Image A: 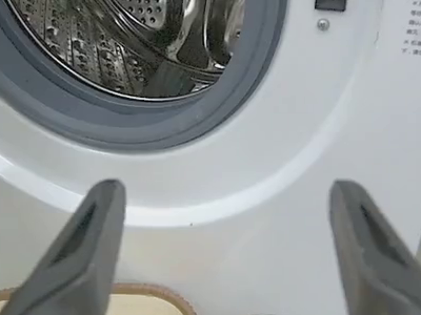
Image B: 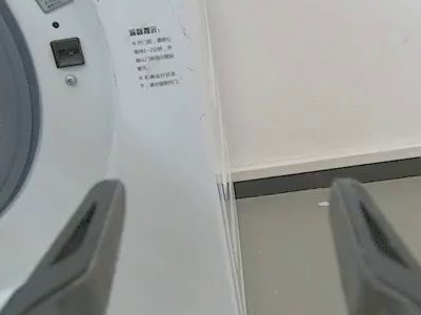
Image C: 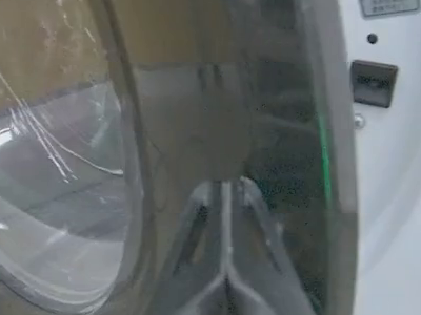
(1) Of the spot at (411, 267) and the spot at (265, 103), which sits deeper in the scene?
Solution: The spot at (411, 267) is the more distant one.
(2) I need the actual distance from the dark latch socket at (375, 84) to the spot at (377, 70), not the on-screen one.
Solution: Around 7mm.
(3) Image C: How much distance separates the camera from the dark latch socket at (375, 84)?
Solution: The depth is 257mm.
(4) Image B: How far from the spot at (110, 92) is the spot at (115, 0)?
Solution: That's roughly 78mm.
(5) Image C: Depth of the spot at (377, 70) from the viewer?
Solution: The camera is 253mm from the spot at (377, 70).
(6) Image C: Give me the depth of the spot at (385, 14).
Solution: 241mm, roughly.
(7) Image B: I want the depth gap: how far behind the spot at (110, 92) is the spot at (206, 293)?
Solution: 82mm more distance.
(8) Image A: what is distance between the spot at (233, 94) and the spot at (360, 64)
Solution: 108mm
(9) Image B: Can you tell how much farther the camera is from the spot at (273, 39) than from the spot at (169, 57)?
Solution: About 510mm further away.
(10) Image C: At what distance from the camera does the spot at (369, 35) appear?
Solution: Looks like 250mm.
